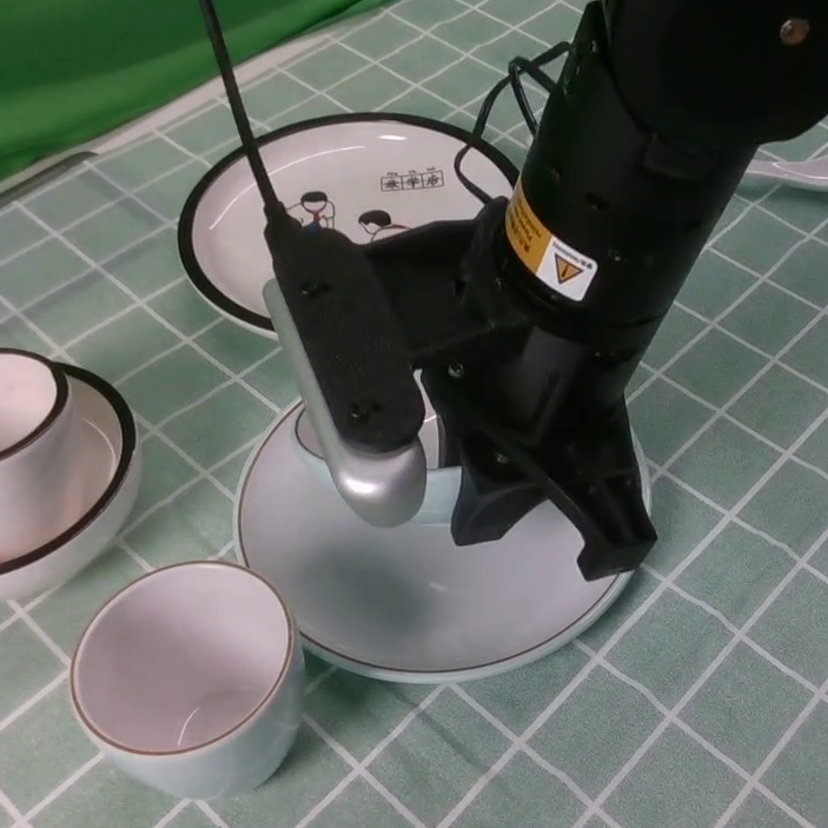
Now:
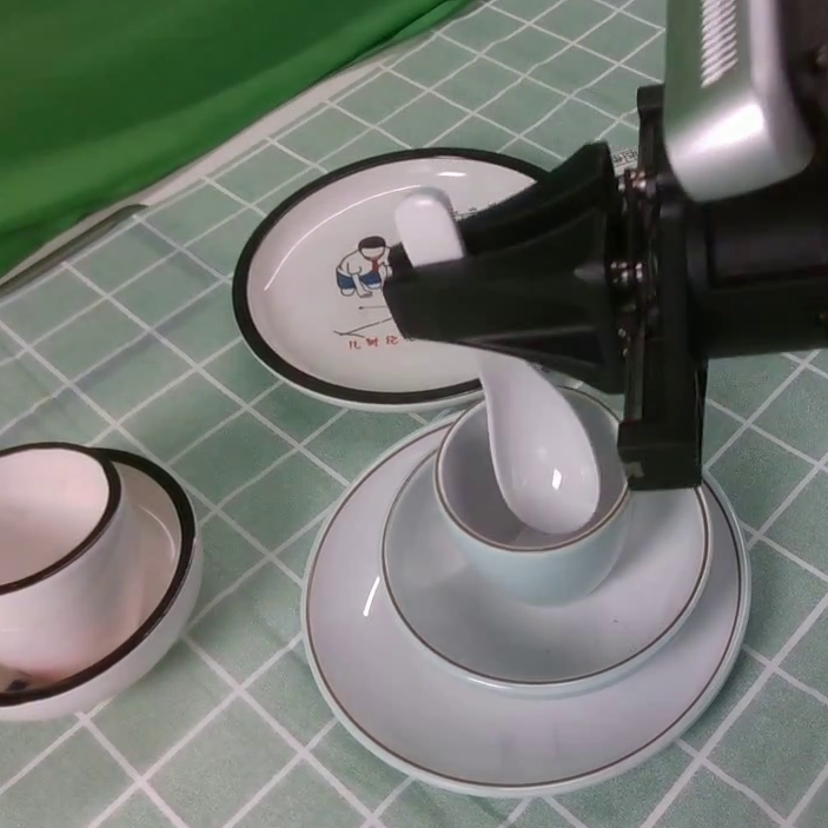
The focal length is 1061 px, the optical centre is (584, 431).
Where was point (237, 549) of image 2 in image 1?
[173, 466]
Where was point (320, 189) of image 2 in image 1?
[265, 145]
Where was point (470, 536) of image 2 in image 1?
hidden
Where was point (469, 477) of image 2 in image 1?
hidden
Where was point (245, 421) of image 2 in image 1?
[185, 352]
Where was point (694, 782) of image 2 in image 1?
[590, 678]
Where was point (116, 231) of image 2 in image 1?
[66, 175]
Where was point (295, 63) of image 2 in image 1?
[247, 28]
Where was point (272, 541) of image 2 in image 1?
[207, 460]
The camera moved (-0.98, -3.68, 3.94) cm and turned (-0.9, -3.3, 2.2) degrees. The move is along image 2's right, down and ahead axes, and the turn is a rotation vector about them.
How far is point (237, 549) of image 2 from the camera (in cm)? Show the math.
Match in image 1: (173, 466)
Lens distortion: small
Without the rotation = (173, 466) rotated by (0.9, 3.3, -2.2) degrees = (243, 463)
Shift in y = 463 − 549 = -86 px
Pixels from centre = 463 − 431 = 32 px
Depth = (focal length × move down − pixels from centre × move ahead) / shift = (1061 × (-3.68) − 32 × 3.94) / (-86) = (-3904.48 − 126.08) / (-86) = -4030.56 / (-86) = 46.9 cm
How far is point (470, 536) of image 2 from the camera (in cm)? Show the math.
Match in image 1: hidden, so can't triangulate
Estimated depth ≈ 36.1 cm
